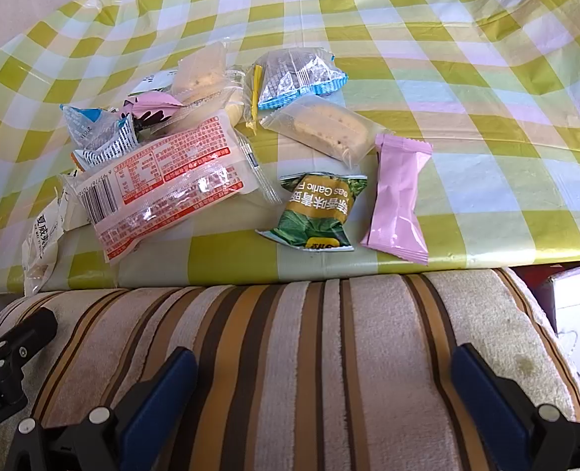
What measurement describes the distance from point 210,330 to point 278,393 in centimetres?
4.3

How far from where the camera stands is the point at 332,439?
74 millimetres

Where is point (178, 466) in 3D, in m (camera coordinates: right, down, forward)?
(-0.038, 0.071, 0.072)

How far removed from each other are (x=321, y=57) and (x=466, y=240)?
18.6cm

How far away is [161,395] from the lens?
7.7 cm

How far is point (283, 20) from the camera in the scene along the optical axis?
381 mm

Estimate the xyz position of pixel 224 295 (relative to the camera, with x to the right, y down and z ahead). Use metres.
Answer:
(-0.033, 0.030, 0.151)

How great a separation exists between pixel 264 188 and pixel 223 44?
13.8 centimetres

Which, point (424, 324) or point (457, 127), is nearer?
point (424, 324)

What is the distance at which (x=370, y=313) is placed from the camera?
0.12m

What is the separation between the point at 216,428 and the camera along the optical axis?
0.273 ft

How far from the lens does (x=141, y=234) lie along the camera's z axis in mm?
158

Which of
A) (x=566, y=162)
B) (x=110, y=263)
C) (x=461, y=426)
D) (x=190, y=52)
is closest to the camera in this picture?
(x=461, y=426)

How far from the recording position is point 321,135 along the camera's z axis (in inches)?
8.06

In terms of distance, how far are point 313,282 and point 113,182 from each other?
0.410 feet

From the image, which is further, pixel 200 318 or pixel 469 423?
pixel 200 318

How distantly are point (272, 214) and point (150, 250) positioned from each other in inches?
3.39

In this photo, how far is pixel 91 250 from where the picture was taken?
0.20 m

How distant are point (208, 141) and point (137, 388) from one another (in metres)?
0.13

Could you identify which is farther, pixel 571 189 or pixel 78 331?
pixel 571 189

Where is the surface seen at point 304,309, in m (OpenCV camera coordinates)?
(0.006, 0.032, 0.128)

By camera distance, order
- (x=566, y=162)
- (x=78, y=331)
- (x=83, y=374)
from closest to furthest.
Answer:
(x=83, y=374), (x=78, y=331), (x=566, y=162)

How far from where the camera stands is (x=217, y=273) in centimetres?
17.8
